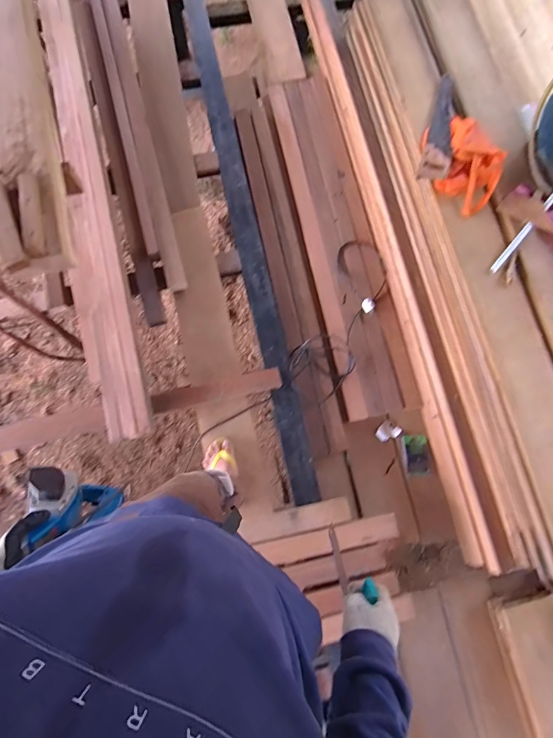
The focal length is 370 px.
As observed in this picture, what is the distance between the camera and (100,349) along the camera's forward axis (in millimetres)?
1297

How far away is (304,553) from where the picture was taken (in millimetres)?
1200

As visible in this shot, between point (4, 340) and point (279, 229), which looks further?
point (4, 340)

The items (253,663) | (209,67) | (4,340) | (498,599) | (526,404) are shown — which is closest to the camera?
(253,663)

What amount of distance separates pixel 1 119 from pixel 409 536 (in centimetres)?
175.1

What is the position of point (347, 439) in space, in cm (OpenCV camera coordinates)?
(27.3, 27.4, 142.8)

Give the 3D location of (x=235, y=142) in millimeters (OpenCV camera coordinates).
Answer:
(-184, -1014, 1644)

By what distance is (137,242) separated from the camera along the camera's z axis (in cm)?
142.7

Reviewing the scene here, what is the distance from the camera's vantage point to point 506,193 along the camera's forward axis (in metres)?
1.334

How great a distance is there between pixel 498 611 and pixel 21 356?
2789 mm

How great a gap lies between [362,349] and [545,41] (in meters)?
1.600

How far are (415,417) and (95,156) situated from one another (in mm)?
1663

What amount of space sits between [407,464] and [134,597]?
1339 millimetres

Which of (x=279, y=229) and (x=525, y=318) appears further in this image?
(x=279, y=229)

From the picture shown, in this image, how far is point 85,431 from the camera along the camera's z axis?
2.195 m

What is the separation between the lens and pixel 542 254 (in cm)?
126.7

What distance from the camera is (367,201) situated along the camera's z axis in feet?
5.144

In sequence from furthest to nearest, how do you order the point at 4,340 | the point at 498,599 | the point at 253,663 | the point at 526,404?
the point at 4,340 > the point at 498,599 > the point at 526,404 > the point at 253,663

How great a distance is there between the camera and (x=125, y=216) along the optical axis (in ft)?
4.882

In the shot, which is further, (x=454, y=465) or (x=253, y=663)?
(x=454, y=465)

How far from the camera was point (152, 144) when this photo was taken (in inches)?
63.71

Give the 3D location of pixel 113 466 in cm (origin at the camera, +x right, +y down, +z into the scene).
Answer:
(-98.5, 58.9, 219.1)

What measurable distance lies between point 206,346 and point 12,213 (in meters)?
0.745
